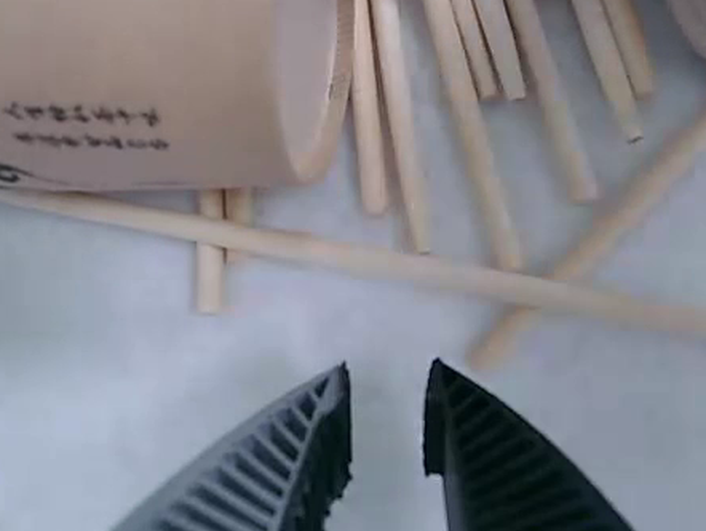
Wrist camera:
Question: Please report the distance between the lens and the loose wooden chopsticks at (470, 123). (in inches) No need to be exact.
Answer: 7 in

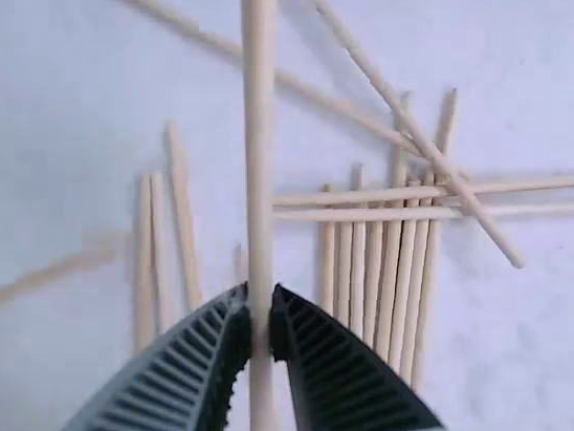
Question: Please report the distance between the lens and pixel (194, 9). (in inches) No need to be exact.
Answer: 8 in

